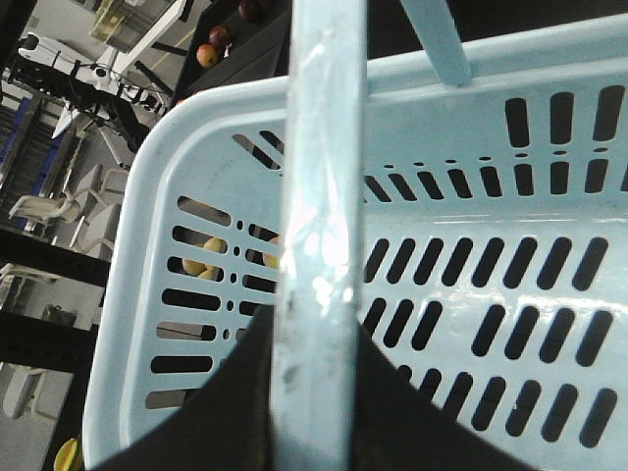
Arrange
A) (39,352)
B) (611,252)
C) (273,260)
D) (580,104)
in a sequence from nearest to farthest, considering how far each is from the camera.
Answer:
(580,104) → (611,252) → (273,260) → (39,352)

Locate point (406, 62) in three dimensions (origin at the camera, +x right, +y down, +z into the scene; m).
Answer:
(0.040, -0.059, 0.191)

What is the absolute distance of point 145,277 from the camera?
0.766ft

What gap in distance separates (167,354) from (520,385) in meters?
0.194

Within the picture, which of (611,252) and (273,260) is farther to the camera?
(273,260)

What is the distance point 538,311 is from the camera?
28.0cm

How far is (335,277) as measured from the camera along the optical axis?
0.083 metres

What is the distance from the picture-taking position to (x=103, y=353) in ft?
0.718

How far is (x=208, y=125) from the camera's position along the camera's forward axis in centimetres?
24.0

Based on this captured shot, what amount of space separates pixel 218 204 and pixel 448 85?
0.475 ft

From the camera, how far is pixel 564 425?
0.260 metres

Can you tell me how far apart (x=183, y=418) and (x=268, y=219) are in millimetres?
245

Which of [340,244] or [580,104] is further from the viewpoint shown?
[580,104]

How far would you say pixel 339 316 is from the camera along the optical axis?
3.20 inches

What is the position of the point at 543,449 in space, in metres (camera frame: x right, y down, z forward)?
(0.127, 0.125, 0.260)

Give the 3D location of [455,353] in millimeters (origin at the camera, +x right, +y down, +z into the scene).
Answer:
(92, 85, 296)

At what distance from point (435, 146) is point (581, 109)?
63mm

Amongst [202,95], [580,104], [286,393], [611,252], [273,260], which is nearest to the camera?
[286,393]

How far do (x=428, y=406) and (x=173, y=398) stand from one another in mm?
209

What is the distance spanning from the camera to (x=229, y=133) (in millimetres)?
243

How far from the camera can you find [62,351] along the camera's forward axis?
2.417ft

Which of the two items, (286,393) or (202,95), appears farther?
(202,95)

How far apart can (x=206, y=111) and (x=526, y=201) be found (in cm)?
18.6
